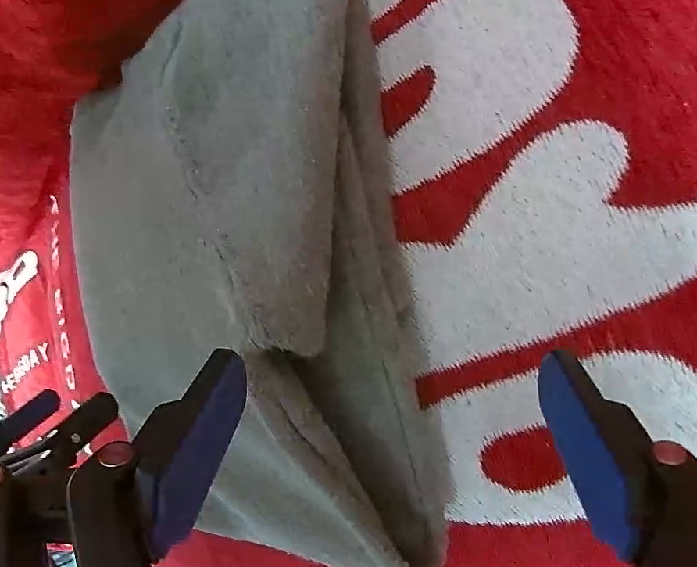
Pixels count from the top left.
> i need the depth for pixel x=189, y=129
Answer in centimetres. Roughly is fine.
20 centimetres
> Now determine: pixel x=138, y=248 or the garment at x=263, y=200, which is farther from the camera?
pixel x=138, y=248
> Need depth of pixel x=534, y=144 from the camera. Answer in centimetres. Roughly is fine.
15 centimetres
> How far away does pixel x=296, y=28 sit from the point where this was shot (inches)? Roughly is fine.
7 inches
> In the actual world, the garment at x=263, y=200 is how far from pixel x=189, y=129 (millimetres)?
67 millimetres
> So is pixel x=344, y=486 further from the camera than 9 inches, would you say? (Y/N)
N
